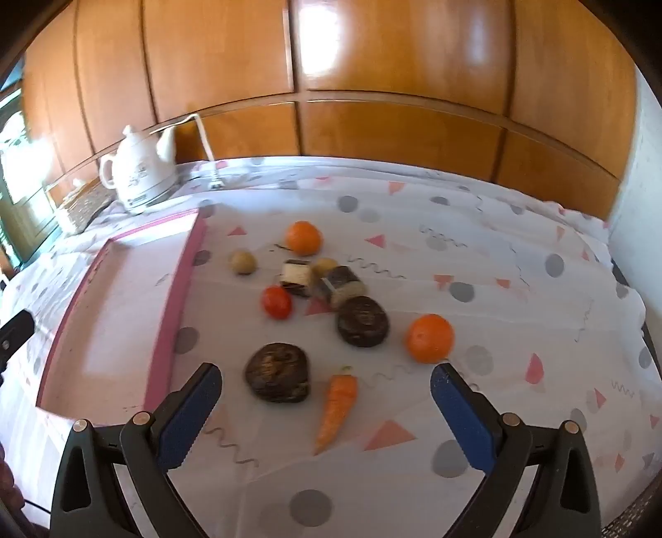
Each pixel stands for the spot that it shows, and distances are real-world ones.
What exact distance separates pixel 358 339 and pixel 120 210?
635mm

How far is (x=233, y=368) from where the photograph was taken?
0.626 feet

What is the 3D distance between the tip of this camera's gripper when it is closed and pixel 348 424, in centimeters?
6.6

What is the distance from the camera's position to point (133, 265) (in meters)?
0.286

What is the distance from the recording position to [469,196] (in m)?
0.320

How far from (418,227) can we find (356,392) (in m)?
0.242

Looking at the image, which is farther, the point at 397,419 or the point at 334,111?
the point at 334,111

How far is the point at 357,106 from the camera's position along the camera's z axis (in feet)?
1.191

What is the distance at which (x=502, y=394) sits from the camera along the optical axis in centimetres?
16.2

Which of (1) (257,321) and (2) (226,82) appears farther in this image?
(2) (226,82)

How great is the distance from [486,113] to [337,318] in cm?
44.2

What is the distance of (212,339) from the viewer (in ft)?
0.687

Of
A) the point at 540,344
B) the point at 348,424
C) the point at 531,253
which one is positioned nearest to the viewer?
the point at 348,424

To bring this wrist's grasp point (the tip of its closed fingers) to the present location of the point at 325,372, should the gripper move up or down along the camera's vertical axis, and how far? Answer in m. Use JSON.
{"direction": "down", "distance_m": 0.027}

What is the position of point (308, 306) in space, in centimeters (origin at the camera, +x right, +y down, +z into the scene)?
(-1.6, 1.6, 23.6)

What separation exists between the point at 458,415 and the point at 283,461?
0.121 m

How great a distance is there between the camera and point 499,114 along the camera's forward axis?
0.956 feet

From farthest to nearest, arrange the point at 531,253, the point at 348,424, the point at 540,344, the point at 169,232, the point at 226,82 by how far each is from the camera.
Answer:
the point at 226,82 → the point at 169,232 → the point at 531,253 → the point at 540,344 → the point at 348,424

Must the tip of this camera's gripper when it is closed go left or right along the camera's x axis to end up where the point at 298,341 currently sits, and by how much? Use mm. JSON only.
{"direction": "left", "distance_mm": 24}

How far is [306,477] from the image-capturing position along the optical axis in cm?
13.2

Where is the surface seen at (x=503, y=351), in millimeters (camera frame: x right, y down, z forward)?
(165, 58, 189)

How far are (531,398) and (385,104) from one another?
46.6cm

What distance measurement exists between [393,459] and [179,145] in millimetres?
693

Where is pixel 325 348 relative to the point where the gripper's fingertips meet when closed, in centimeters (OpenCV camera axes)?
(-0.1, 1.2, 7.6)

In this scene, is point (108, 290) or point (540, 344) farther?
point (108, 290)

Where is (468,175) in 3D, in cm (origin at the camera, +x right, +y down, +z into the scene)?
(27.4, -21.9, 40.0)

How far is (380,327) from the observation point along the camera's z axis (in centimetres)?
19.7
